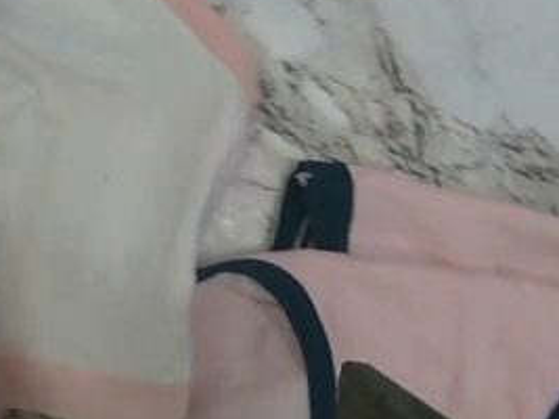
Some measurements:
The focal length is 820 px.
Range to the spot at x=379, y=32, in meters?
I'd say 0.261 m.
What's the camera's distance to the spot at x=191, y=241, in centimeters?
Somewhere near 24.0 cm.
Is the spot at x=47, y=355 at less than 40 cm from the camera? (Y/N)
Y
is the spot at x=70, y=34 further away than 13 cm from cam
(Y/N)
Y
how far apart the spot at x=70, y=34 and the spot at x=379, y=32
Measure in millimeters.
I'd say 94 mm.
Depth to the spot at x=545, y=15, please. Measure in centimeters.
Maybe 27.3 cm.
